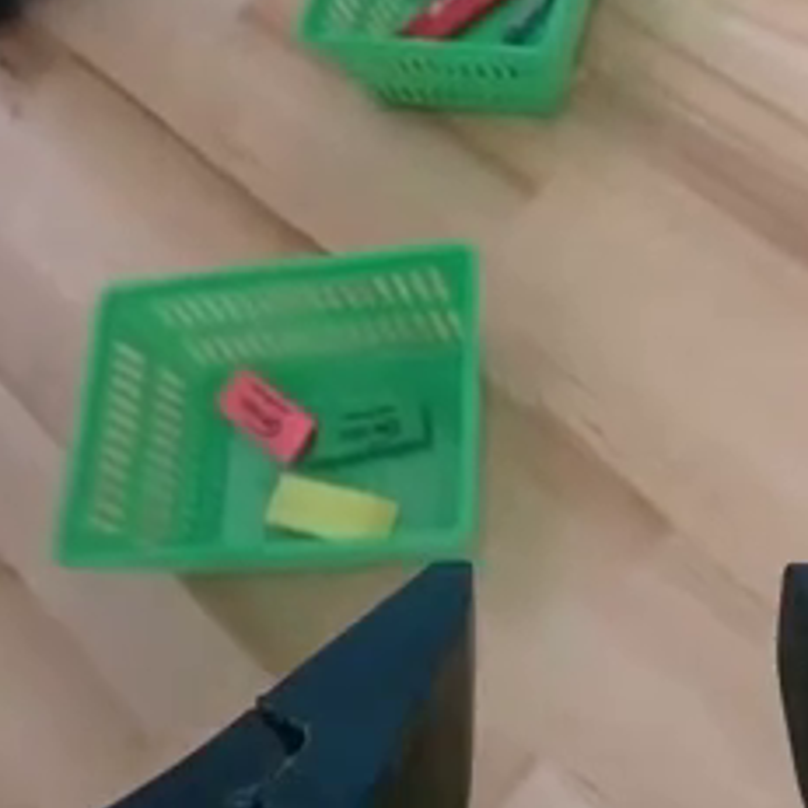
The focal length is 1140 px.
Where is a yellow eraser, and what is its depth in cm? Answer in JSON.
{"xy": [327, 512], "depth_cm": 43.3}
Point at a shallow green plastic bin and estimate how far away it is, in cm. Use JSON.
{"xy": [351, 330], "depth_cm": 45.0}
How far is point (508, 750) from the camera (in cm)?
39.1
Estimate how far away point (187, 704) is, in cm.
42.4
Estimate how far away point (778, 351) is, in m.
0.428
